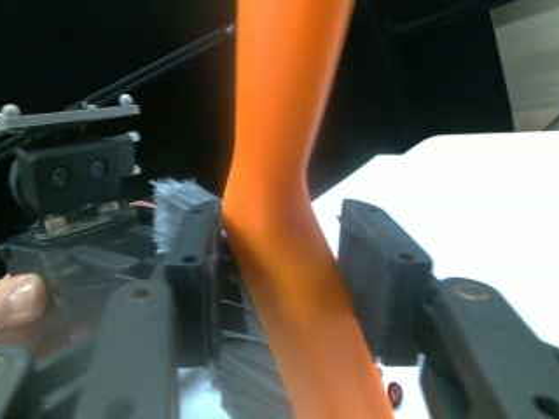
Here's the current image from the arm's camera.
Between point x=456, y=290 and point x=303, y=49, how far is it?
1) 19 cm
2) 36 cm
3) 5 cm
4) 10 cm
-> 3
Distance of point x=303, y=49 from the lens?
1) 7 cm
2) 2 cm
3) 4 cm
4) 1 cm
-> 1
Tell me how much more distant point x=439, y=119 is than the handle at x=289, y=175.
1) 202 cm
2) 325 cm
3) 125 cm
-> 3
What's the camera depth reading for point x=400, y=194?
1) 25 cm
2) 84 cm
3) 154 cm
4) 46 cm
-> 4
Can you estimate how far the handle at x=289, y=175 is from point x=388, y=98?
1) 32 cm
2) 311 cm
3) 146 cm
4) 69 cm
-> 3
I'm wondering how far point x=479, y=320 is from point x=528, y=103.
1) 108 cm
2) 170 cm
3) 268 cm
-> 2
How far is point x=479, y=320 from me, looking through this camera?
1) 10 cm
2) 3 cm
3) 4 cm
4) 6 cm
-> 4
